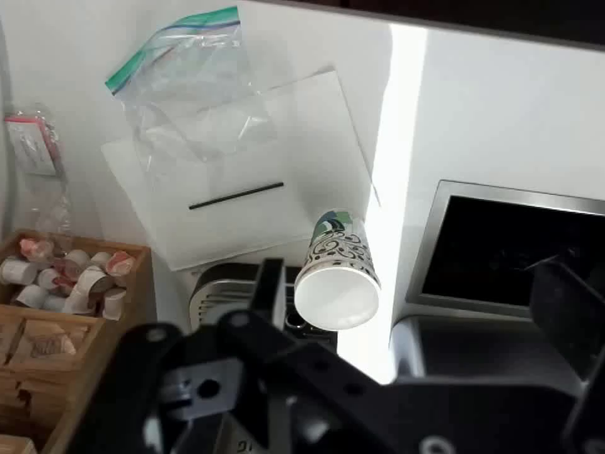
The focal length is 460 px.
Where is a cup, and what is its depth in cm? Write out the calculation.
Pixel: (336, 297)
Endpoints: (300, 270), (374, 270)
Size in pixels = 374 - 300 = 74 px
Physical size ≈ 7.1 cm
Depth = focal length · physical size / size in pixels = 460 · 7.1 / 74 = 44.1 cm
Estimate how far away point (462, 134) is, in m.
0.488
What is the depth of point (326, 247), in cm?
46.7
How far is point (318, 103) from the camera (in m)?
0.479
